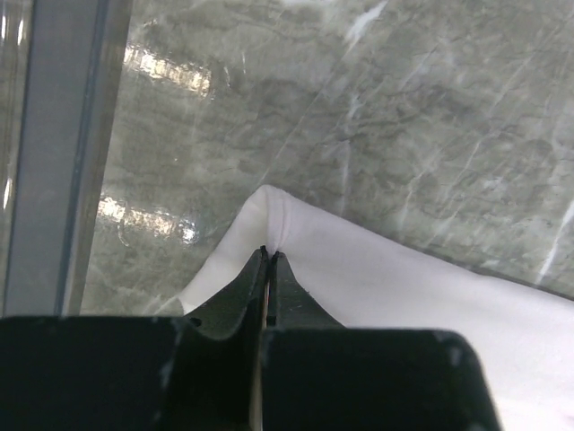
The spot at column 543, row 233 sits 18.4 centimetres from the camera.
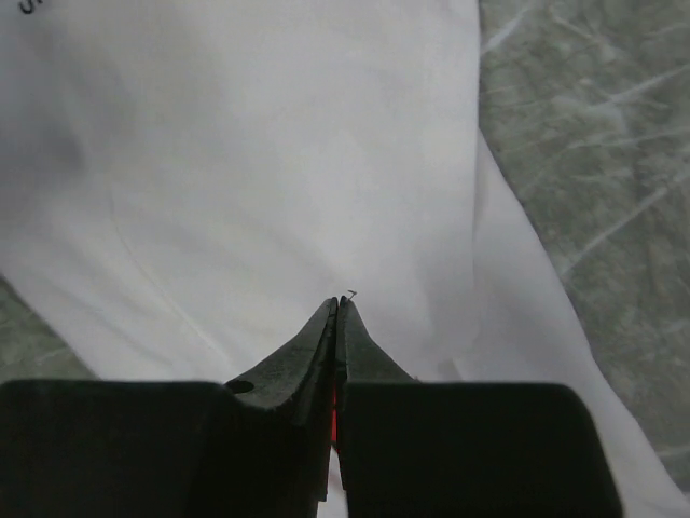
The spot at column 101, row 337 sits 26.0 centimetres from the camera.
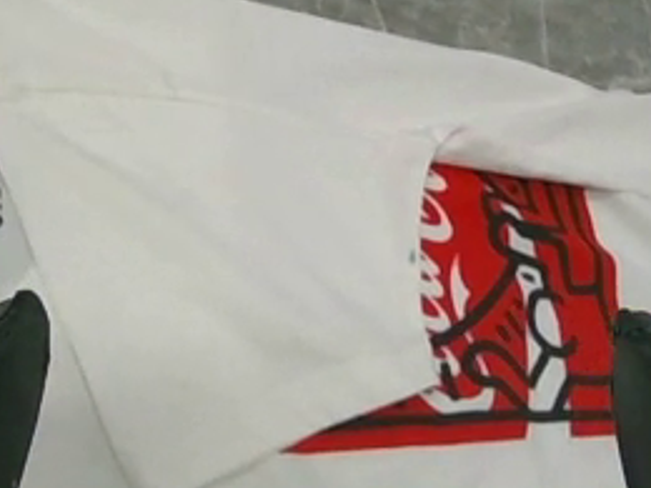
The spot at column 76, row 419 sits 41.7 centimetres from the camera.
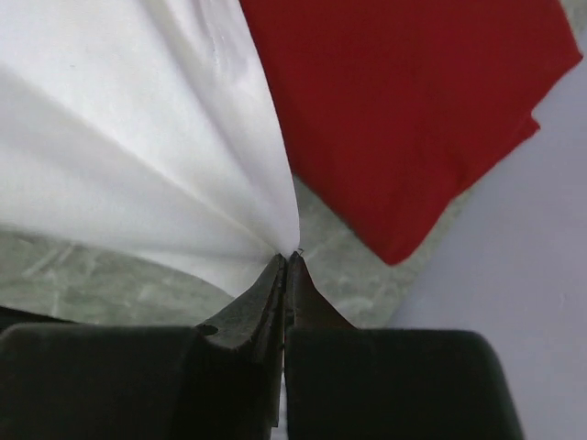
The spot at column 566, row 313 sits 26.6 centimetres from the camera.
